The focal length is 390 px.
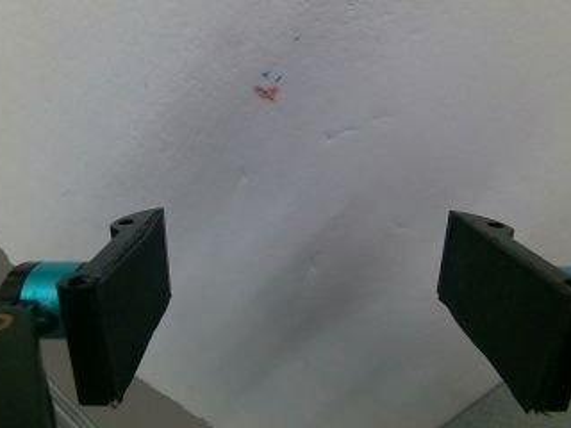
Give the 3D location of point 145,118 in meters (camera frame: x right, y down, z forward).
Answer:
(-0.056, -0.038, 0.152)

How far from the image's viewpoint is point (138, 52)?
0.487 ft

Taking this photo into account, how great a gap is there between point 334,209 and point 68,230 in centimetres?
11.3

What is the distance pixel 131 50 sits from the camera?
148mm

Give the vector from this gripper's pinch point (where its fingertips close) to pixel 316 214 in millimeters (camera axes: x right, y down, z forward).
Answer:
(8, -7, 39)

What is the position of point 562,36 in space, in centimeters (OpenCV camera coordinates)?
(9.5, -6.1, 13.7)

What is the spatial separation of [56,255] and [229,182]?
8.5 centimetres

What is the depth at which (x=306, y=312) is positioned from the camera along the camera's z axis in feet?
0.522

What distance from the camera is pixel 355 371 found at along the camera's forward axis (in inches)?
6.37

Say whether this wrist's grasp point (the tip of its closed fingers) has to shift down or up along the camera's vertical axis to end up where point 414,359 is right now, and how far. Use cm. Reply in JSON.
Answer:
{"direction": "down", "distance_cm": 5.1}

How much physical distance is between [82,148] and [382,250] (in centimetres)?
12.8

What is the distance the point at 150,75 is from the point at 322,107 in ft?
0.224

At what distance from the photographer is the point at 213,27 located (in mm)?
145

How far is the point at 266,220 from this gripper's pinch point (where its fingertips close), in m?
0.043

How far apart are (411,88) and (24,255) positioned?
6.87 inches

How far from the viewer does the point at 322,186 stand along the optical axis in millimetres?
151

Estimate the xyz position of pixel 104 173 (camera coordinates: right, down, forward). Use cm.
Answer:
(-7.5, -1.7, 15.7)

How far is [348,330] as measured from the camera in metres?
0.159

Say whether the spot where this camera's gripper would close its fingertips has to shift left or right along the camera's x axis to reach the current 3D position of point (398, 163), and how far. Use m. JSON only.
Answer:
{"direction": "right", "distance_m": 0.038}

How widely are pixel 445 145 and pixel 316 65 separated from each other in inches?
2.20

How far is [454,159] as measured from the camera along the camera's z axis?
5.75 inches

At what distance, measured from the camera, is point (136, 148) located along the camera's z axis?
0.154 metres
